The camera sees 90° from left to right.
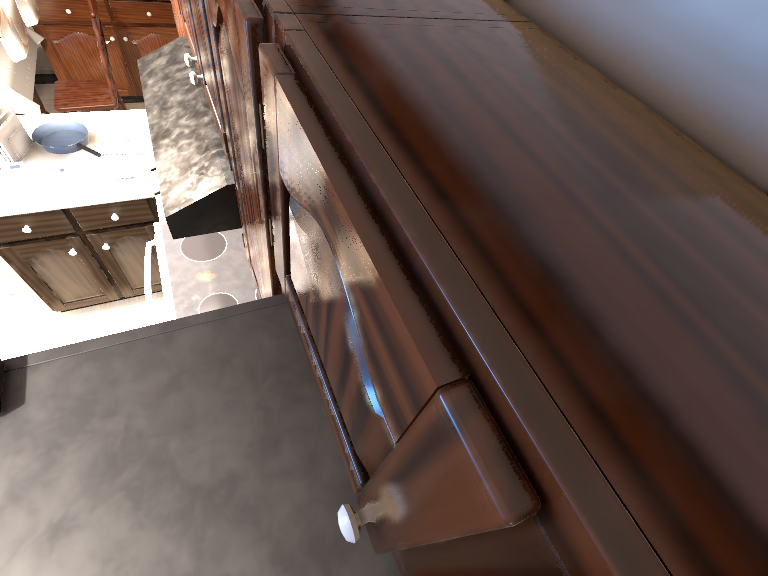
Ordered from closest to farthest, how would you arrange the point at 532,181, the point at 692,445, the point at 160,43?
the point at 692,445, the point at 532,181, the point at 160,43

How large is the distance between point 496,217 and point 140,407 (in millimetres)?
522

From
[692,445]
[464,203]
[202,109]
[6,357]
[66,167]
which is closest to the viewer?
[692,445]

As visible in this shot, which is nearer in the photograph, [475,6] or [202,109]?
[475,6]

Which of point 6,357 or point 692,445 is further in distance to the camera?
point 6,357

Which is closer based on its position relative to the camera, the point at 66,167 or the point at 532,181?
the point at 532,181

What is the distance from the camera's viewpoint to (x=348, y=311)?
282mm

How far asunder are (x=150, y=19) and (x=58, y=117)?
5.886ft

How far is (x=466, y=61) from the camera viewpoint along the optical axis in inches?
13.69

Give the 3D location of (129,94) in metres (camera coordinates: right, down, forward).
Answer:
(-2.424, -1.843, 3.630)

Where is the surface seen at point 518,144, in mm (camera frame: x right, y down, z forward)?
(98, -104, 277)

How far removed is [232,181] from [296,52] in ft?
2.216

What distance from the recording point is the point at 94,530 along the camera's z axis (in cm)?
42.4

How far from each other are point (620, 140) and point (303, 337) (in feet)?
1.270

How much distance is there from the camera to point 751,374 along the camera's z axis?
0.186 metres

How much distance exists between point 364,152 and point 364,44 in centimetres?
15.7

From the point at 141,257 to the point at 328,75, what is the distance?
236.3 centimetres

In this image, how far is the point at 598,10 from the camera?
0.380m

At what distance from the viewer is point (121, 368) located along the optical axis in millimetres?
531

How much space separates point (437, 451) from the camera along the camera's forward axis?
0.602 ft

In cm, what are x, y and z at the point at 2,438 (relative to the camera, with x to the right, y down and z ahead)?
(-46.0, 18.1, 45.9)

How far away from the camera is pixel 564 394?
0.161 m

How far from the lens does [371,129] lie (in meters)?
0.256
